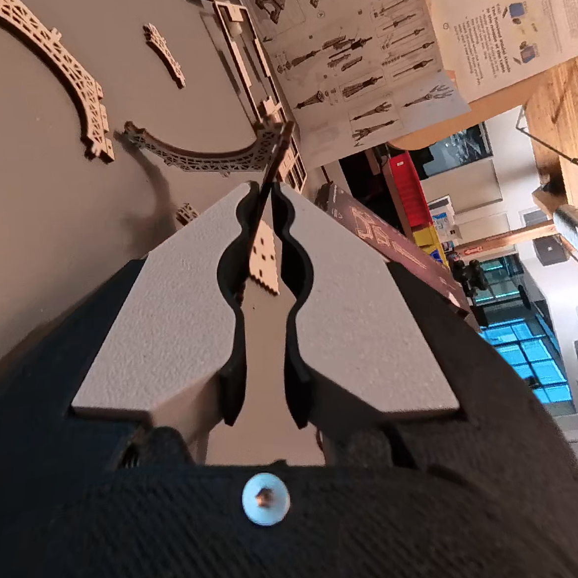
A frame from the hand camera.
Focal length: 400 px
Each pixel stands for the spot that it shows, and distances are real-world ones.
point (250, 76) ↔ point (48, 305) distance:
28.9 cm
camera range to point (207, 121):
21.6 cm
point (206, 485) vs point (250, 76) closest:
point (206, 485)
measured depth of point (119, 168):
13.6 cm
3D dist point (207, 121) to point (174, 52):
4.0 cm
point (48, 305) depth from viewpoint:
10.1 cm
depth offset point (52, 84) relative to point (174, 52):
-8.2 cm
